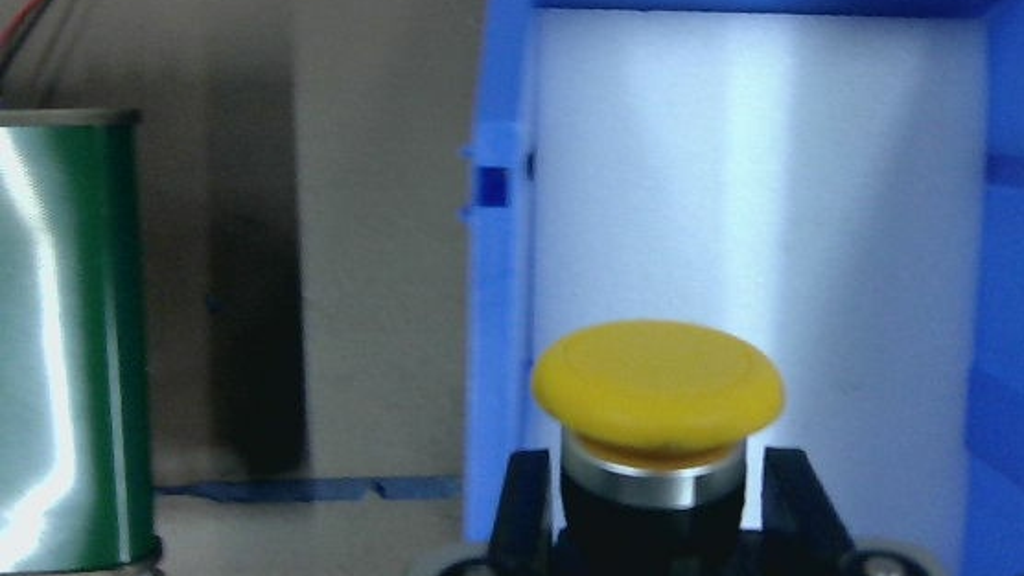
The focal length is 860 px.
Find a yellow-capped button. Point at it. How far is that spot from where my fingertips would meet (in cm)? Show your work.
Where the fingertips would meet: at (656, 501), depth ≈ 16.0 cm
Yellow-capped button: at (640, 387), depth ≈ 14.0 cm
Forward = object depth − fingertip depth = 14.0 − 16.0 = -2.0 cm
Right of the fingertips ≈ -0.4 cm
Down from the fingertips ≈ -2.6 cm
Distance = √(forward² + right² + down²) = √((-2.0)² + (-0.4)² + (-2.6)²) = 3.3 cm
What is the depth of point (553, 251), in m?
0.326
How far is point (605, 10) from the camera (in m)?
0.321
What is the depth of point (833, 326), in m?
0.334
